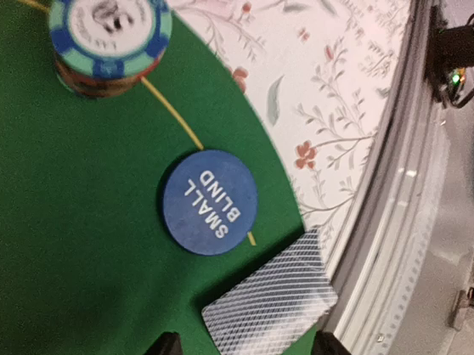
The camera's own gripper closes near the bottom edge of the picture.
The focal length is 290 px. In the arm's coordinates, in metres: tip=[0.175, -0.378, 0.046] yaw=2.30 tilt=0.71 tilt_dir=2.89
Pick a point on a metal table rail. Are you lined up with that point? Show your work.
Metal table rail: at (402, 255)
Where the gripper would land if lowered straight down: (194, 304)
Offset right in the image: about 0.215 m
Offset up in the image: about -0.014 m (as if seen from straight overhead; perspective puts the point's pixel above the landing spot)
Image right, in the arm's axes = (cos(yaw), sin(yaw)) = (cos(2.30), sin(2.30)) = (-0.666, 0.746)
Image up, in the arm's axes = (-sin(yaw), cos(yaw)) = (-0.746, -0.666)
Move = offset right * image right + offset up * image up = 0.215 * (-0.666, 0.746) + (-0.014) * (-0.746, -0.666) = (-0.133, 0.170) m
Goal = tip + move = (0.175, -0.378) + (-0.133, 0.170) = (0.042, -0.208) m
Length of the move = sqrt((-0.133)^2 + 0.170^2) = 0.216 m
Lined up (within 0.02 m)? 0.216 >= 0.02, so no
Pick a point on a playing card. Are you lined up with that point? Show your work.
Playing card: at (270, 303)
Where the gripper would land if lowered straight down: (194, 304)
Offset right in the image: about 0.039 m
Offset up in the image: about -0.006 m
Image right, in the arm's axes = (cos(yaw), sin(yaw)) = (cos(2.30), sin(2.30)) = (-0.666, 0.746)
Image up, in the arm's axes = (-sin(yaw), cos(yaw)) = (-0.746, -0.666)
Move = offset right * image right + offset up * image up = 0.039 * (-0.666, 0.746) + (-0.006) * (-0.746, -0.666) = (-0.021, 0.033) m
Goal = tip + move = (0.175, -0.378) + (-0.021, 0.033) = (0.154, -0.345) m
Length of the move = sqrt((-0.021)^2 + 0.033^2) = 0.039 m
Lined up (within 0.02 m)? 0.039 >= 0.02, so no
